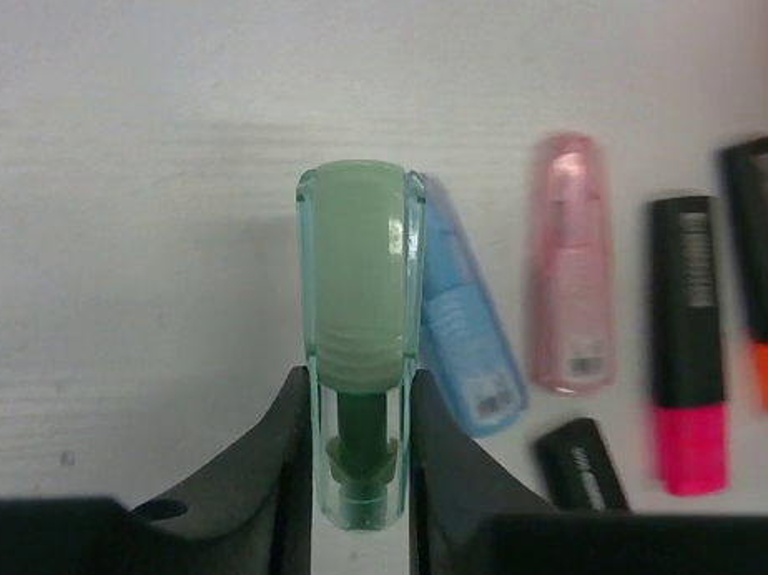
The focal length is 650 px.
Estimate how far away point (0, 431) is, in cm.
17.6
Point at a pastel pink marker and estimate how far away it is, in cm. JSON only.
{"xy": [571, 263], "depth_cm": 20.9}
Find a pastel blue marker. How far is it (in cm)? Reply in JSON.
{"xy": [462, 331], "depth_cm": 19.9}
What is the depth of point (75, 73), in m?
0.174
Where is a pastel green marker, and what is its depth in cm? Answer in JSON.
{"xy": [358, 275], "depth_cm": 13.5}
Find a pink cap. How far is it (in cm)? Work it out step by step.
Location: (690, 451)
Opposite edges: (690, 408), (692, 494)
Size in pixels = √((692 - 690)² + (494 - 408)²) = 86 px
True size ≈ 3.1 cm
Depth = focal length · true size / size in pixels = 650 · 3.1 / 86 = 23.4 cm
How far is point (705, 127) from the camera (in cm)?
23.2
